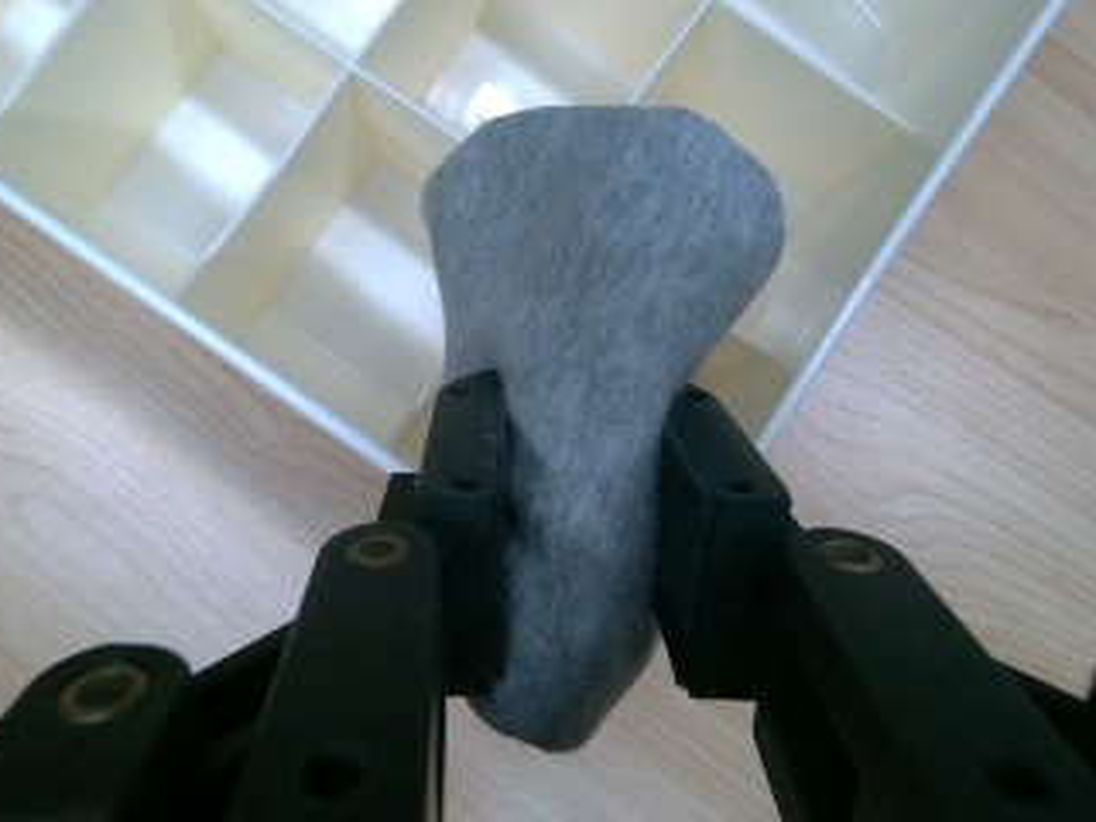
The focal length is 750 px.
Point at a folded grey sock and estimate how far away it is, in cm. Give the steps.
Position in the image: (590, 361)
Edges: (592, 106), (647, 662)
Span in the image = sqrt((647 - 592)**2 + (662 - 106)**2) = 559 px
True span ~ 6.8 cm
Distance = focal length * true span / span in the image = 750 * 6.8 / 559 = 9.1 cm
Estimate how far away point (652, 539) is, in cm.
8.8
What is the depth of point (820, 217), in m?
0.21
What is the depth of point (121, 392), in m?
0.21
